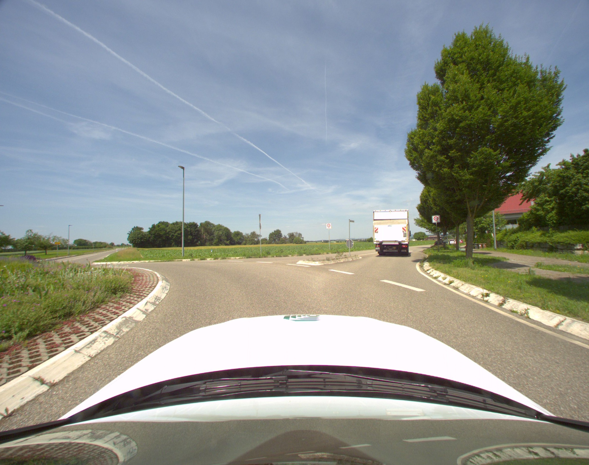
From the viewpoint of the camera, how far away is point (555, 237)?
47.5ft

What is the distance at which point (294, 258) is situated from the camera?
17.1 m

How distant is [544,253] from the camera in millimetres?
14357

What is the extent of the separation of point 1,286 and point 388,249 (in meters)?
18.2

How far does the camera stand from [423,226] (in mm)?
42248

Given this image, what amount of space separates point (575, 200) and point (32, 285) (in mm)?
24098

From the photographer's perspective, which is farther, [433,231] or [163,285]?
[433,231]

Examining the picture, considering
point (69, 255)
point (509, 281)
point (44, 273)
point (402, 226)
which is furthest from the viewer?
point (69, 255)

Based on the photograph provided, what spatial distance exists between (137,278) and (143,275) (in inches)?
21.8

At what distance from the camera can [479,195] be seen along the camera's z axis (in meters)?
8.11

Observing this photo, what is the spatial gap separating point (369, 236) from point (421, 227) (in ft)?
109

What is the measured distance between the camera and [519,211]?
3961cm

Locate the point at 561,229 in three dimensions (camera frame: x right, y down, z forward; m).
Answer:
(19.34, -0.13, 16.20)

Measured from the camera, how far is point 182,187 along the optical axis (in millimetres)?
19562

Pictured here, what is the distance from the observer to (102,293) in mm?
4821

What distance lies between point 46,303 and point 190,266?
9073mm

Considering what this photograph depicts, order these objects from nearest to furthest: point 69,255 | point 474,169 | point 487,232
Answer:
point 474,169 < point 487,232 < point 69,255

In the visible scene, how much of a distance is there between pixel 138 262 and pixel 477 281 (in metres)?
22.8

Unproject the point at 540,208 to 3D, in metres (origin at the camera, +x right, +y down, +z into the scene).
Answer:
(20.15, -1.88, 18.35)

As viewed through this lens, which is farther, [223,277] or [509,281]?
[223,277]

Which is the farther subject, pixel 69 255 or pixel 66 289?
pixel 69 255

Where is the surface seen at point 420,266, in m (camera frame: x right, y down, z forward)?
(5.84, 1.68, 10.58)

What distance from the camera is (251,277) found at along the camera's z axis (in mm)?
8422
